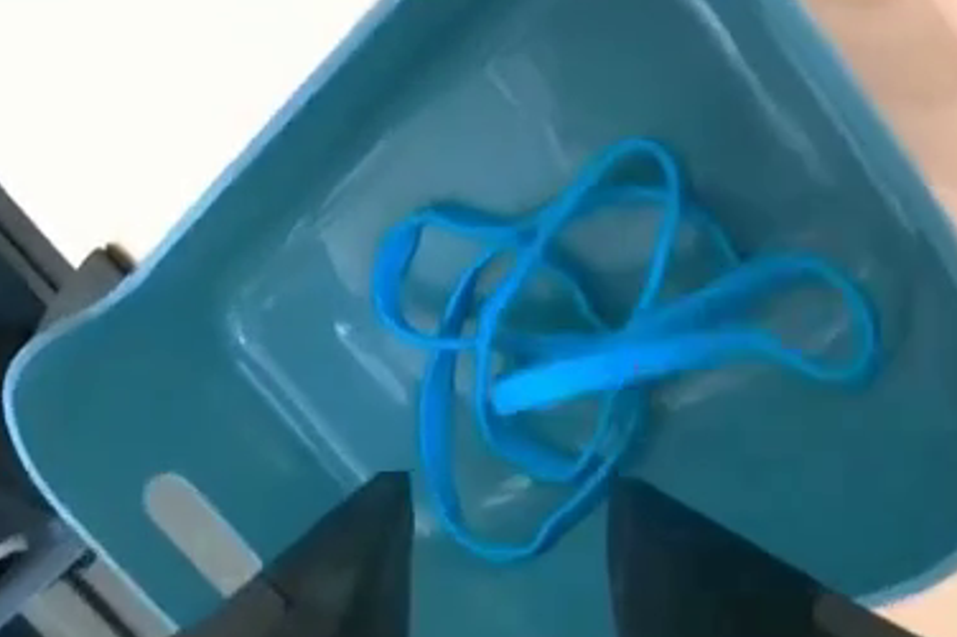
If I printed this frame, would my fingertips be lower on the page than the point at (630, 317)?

Yes.

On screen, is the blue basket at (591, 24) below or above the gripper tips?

In the 2D image, the blue basket at (591, 24) is above the gripper tips.

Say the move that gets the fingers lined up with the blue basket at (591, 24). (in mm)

Move 15 mm right and 60 mm up.

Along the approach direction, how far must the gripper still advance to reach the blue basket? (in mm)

Close to 55 mm.

